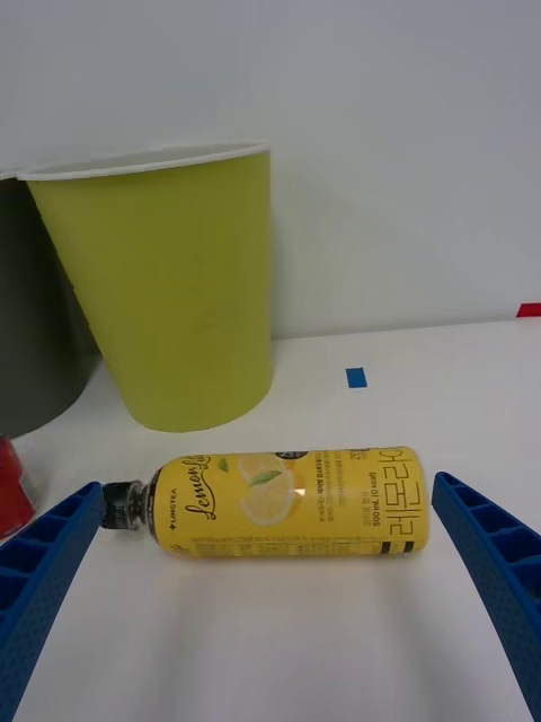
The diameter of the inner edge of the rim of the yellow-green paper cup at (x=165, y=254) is 19 centimeters.
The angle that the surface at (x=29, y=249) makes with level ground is 82°.
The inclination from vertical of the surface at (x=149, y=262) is 8°.
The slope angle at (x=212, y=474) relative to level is 8°.
